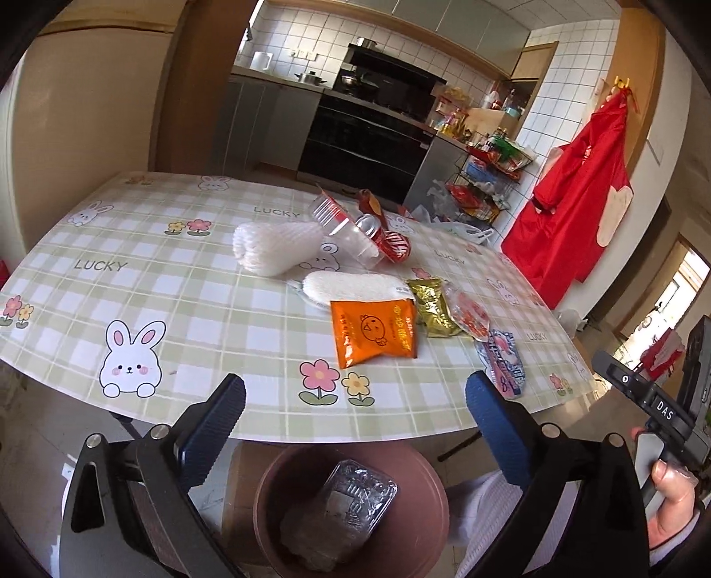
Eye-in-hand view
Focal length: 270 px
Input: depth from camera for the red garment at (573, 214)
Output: Approximately 70.7 cm
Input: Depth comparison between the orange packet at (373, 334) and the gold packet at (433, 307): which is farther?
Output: The gold packet
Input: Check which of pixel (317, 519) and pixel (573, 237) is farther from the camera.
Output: Pixel (573, 237)
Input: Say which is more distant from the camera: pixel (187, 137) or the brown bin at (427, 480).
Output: Pixel (187, 137)
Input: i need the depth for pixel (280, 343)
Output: Approximately 28.6 cm
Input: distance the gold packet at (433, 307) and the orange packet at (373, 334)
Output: Approximately 13.4 cm
